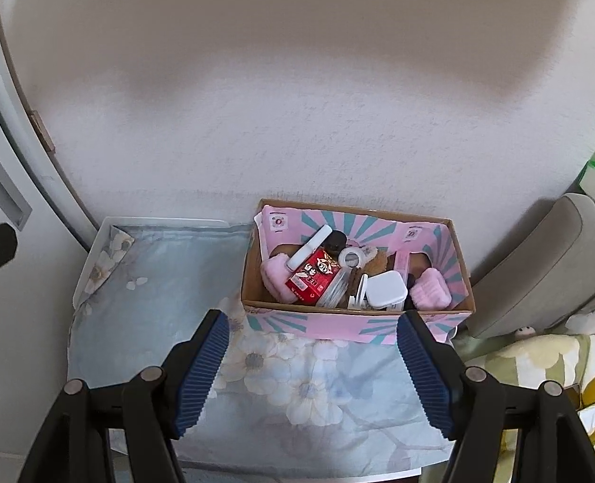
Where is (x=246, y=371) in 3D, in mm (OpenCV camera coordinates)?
(-74, 185, 383)

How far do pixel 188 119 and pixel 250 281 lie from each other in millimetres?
236

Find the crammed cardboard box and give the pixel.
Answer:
[354, 325]

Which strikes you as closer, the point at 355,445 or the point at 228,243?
the point at 355,445

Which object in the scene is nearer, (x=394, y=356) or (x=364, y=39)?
(x=364, y=39)

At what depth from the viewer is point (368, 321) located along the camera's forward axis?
35.4 cm

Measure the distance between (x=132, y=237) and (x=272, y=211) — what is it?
28.7 cm

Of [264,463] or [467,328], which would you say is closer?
[264,463]

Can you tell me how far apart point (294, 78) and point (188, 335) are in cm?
38.4

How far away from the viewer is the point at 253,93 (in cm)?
32.2

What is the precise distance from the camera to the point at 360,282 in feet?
1.426

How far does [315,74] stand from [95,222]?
0.549m

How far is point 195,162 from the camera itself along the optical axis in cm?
41.0

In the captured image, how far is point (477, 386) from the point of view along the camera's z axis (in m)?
0.063

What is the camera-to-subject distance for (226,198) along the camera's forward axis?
1.539 feet

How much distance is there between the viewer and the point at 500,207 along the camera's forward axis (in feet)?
1.461

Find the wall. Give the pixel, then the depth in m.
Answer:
(311, 107), 0.336 m

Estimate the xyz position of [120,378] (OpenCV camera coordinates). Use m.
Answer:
(-0.280, 0.214, 0.358)

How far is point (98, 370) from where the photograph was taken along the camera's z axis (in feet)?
1.178
